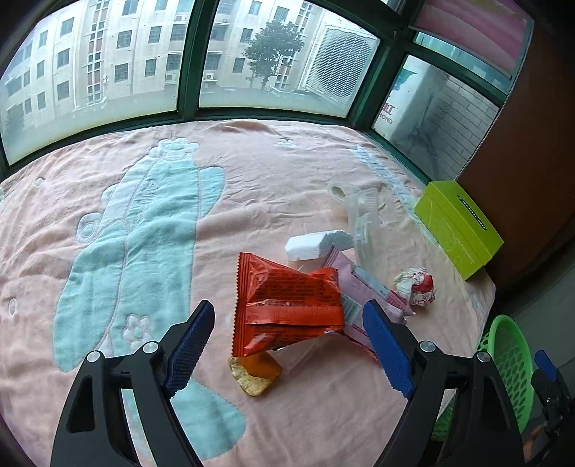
Could you estimate how far the spot at (322, 417) is from the camera?
162 mm

Determine the additional camera distance of the spot at (333, 375) over the spot at (261, 315).
30 mm

Tell me the distance from the camera to the spot at (401, 158).
669 mm

At what distance from the camera does the spot at (475, 206) appear?
383 mm

Find the distance between the spot at (321, 372) and the camera.
194 mm

